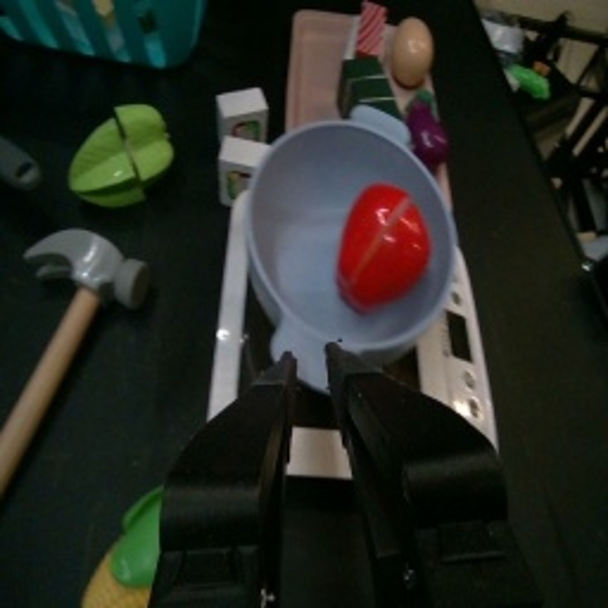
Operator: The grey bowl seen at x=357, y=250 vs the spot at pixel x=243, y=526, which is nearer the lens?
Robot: The spot at pixel x=243, y=526, by the look of it.
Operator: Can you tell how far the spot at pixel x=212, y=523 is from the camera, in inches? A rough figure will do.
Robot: The camera is 3 in from the spot at pixel x=212, y=523.
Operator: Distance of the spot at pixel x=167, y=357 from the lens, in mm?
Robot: 253 mm or so.
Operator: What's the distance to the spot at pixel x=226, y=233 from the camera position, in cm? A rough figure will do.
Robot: 30 cm or so.
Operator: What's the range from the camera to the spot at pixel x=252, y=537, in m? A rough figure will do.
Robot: It's roughly 0.07 m from the lens.
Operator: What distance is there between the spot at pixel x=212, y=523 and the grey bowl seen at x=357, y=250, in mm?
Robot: approx 159 mm
